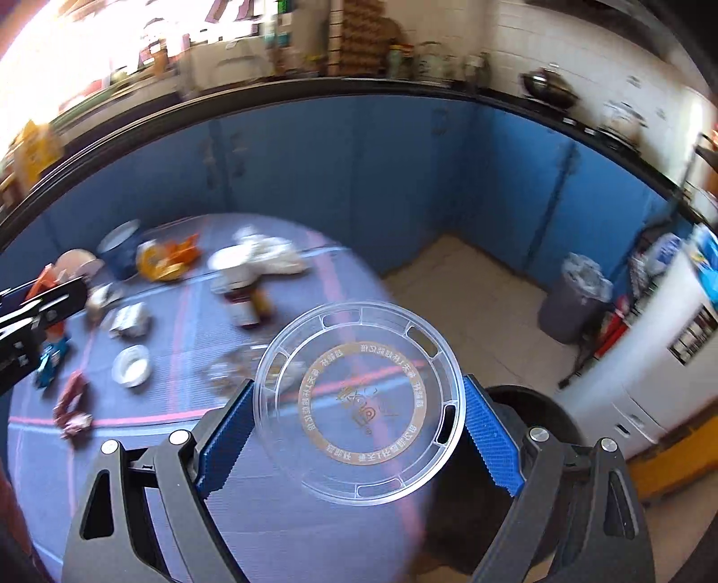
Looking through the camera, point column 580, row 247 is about 88.6 cm away.
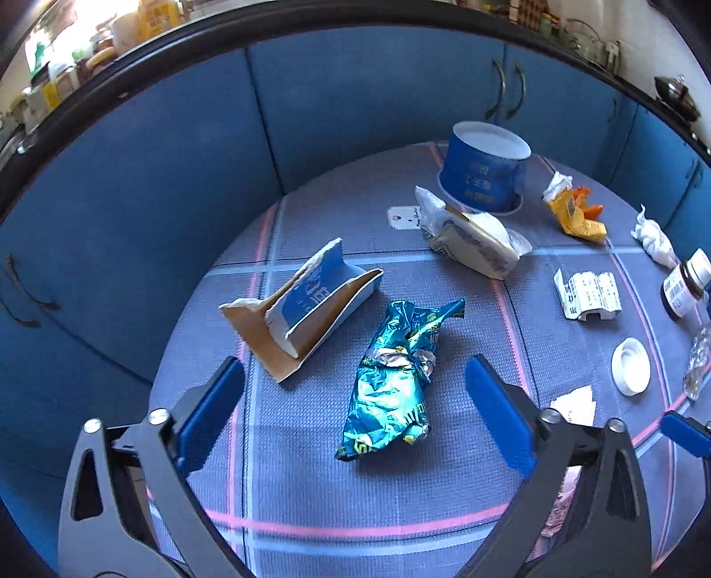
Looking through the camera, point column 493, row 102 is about 32.2 cm away.
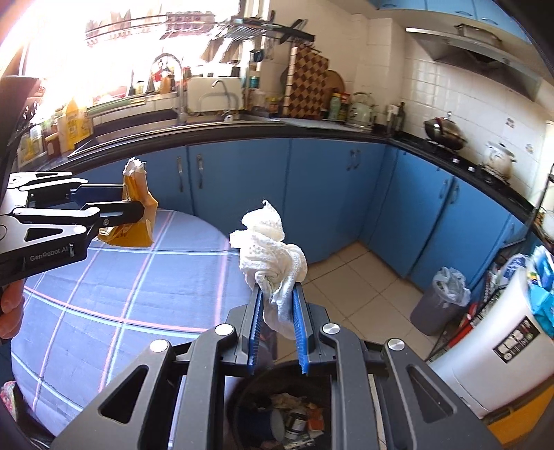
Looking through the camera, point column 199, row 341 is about 6.9 cm away.
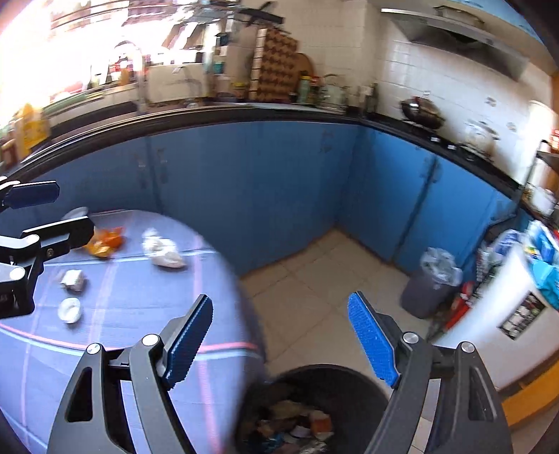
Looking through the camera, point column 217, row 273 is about 30.1 cm away.
